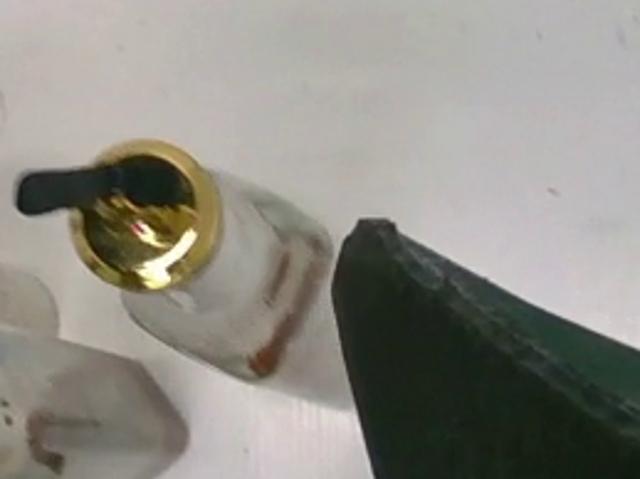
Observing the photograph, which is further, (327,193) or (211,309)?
(327,193)

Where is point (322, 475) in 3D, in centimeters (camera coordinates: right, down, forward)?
(-0.2, 10.1, 48.9)

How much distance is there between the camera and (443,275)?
0.13 m

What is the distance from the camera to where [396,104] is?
513 mm

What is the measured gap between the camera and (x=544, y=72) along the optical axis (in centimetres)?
50.6

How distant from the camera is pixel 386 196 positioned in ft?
1.66

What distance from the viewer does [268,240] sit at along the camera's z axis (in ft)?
0.97

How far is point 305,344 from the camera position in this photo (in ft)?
1.07

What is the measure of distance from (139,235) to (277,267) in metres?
0.07

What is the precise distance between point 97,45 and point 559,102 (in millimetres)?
221

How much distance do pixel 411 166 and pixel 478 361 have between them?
1.312 feet

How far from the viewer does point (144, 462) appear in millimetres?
460

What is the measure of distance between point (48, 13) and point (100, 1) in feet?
0.10

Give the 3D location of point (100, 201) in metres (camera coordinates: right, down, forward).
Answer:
(-0.045, -0.008, 0.218)

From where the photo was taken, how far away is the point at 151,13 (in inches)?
21.27

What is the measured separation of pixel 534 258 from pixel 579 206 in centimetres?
2.9

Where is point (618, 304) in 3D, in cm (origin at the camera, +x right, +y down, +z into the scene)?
(11.6, 2.4, 48.5)

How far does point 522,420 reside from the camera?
10.3cm

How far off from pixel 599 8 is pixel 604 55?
0.073 feet
